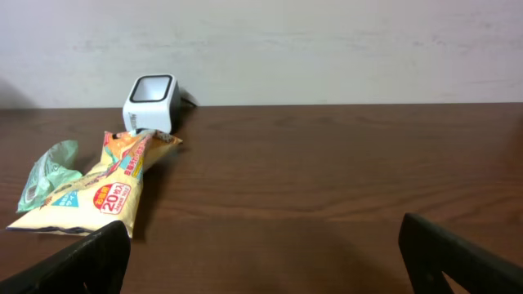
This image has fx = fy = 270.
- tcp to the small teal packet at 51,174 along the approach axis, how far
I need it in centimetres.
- Roughly 22.4 centimeters
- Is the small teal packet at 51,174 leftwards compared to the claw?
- Yes
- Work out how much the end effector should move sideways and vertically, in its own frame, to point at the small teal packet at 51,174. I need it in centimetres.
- 27.4 centimeters to the left, then 10.6 centimeters down
